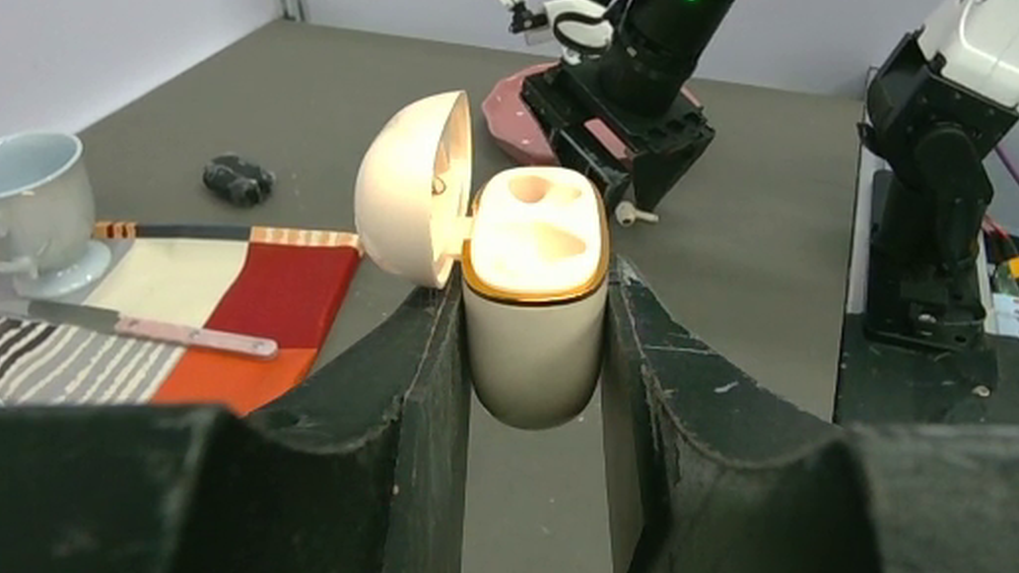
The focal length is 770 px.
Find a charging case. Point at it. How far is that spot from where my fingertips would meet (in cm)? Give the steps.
Where the fingertips would meet: at (537, 275), depth ≈ 14.9 cm
Charging case: at (529, 243), depth ≈ 12.2 cm
Forward = object depth - fingertip depth = 12.2 - 14.9 = -2.7 cm
Right of the fingertips ≈ -0.1 cm
Down from the fingertips ≈ -0.9 cm
Distance = √(forward² + right² + down²) = √((-2.7)² + (-0.1)² + (-0.9)²) = 2.8 cm
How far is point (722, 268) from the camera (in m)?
0.549
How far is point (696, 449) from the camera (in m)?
0.062
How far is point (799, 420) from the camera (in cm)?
7.4
